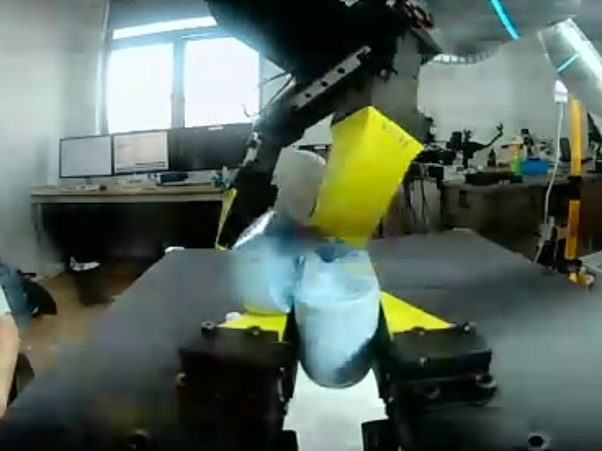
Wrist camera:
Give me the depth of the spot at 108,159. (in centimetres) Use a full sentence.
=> The distance from the camera to the spot at 108,159 is 235.1 centimetres.
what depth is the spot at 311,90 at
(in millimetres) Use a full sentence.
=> The camera is separated from the spot at 311,90 by 174 millimetres.
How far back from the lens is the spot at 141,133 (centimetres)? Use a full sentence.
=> The spot at 141,133 is at a depth of 236.4 centimetres.
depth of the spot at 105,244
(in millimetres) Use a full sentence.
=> The spot at 105,244 is at a depth of 2718 millimetres.
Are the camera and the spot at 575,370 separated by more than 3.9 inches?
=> Yes.
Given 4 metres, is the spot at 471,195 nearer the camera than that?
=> Yes.
